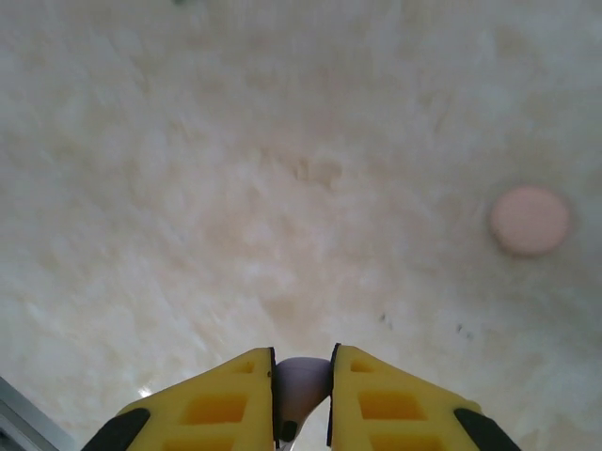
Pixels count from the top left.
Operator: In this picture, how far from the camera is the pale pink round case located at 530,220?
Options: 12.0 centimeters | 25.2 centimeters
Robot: 25.2 centimeters
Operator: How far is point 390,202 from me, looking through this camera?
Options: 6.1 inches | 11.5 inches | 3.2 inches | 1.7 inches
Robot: 11.5 inches
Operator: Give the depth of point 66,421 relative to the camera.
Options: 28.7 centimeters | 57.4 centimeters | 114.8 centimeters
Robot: 28.7 centimeters
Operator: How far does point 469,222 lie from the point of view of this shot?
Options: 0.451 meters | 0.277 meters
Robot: 0.277 meters
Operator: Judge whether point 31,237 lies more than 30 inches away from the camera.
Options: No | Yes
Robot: No
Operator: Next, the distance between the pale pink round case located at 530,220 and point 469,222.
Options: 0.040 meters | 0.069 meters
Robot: 0.040 meters
